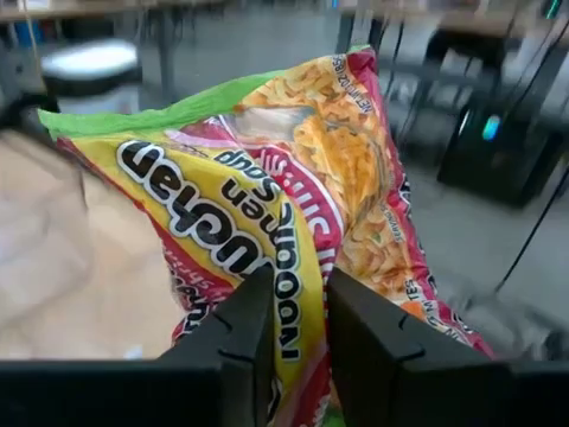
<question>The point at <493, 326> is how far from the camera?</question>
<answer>144.4 cm</answer>
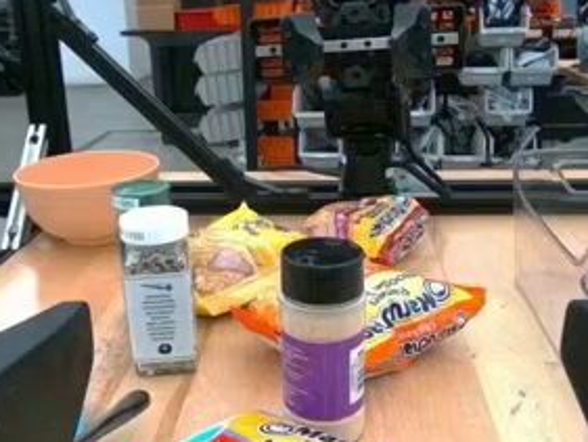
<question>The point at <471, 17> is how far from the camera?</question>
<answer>223.7 cm</answer>
